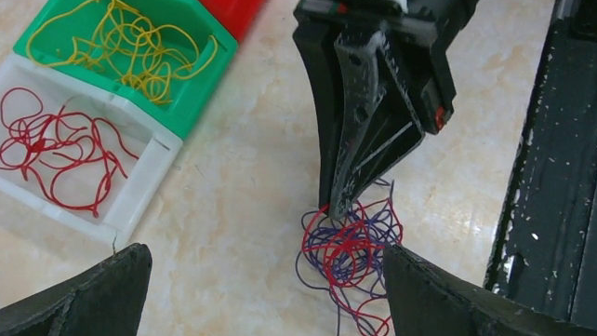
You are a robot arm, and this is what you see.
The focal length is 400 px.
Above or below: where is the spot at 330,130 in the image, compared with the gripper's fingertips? In the image, the spot at 330,130 is above the gripper's fingertips.
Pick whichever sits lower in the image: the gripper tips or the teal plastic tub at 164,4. In the image, the gripper tips appear lower than the teal plastic tub at 164,4.
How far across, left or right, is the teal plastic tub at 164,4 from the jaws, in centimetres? 10.1 centimetres to the left.
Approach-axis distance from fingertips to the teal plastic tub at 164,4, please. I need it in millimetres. 325 millimetres from the fingertips.
